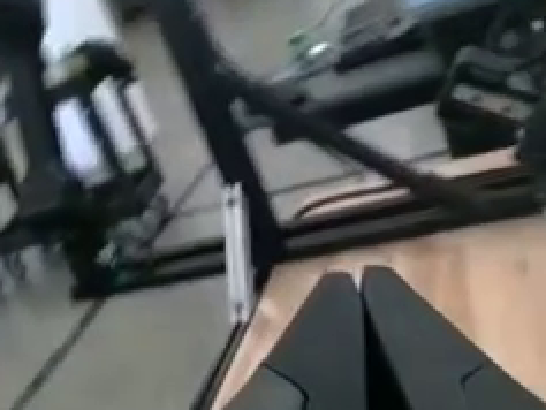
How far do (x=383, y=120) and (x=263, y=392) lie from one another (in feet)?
4.333

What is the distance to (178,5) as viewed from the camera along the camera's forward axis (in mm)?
791

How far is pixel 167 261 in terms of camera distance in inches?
38.64

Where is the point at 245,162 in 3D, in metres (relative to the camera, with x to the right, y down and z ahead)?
(-0.032, -0.050, 0.862)

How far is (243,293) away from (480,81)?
1.440ft

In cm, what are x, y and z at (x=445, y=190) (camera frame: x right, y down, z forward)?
(19.7, -1.8, 85.2)

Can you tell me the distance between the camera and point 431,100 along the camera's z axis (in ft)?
4.358

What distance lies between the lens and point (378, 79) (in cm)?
135.0

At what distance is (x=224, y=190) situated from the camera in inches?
34.31

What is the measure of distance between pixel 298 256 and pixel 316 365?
2.775 ft

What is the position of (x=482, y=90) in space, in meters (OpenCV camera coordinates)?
(0.132, -0.072, 0.466)

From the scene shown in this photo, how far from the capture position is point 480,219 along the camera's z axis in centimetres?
81.4

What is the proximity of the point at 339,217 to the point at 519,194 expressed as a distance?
226 millimetres

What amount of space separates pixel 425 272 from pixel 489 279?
0.074 metres

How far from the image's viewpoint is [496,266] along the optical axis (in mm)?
712

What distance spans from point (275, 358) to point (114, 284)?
943mm

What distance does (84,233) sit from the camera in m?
0.973

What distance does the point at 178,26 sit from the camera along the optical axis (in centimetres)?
79.9
